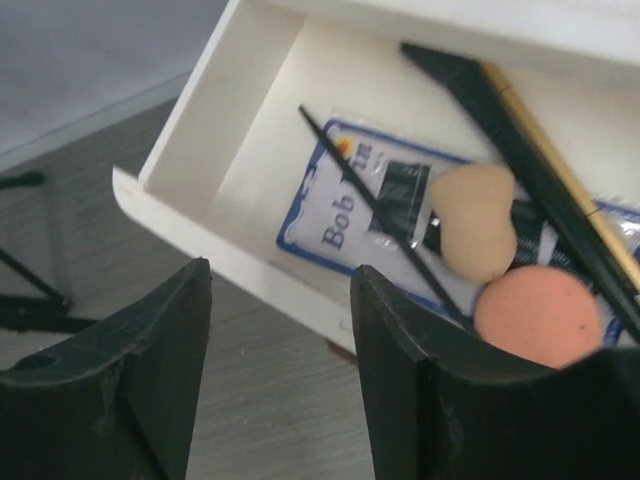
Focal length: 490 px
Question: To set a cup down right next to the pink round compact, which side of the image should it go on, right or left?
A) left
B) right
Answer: B

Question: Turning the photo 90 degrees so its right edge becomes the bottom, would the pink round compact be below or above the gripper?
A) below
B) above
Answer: A

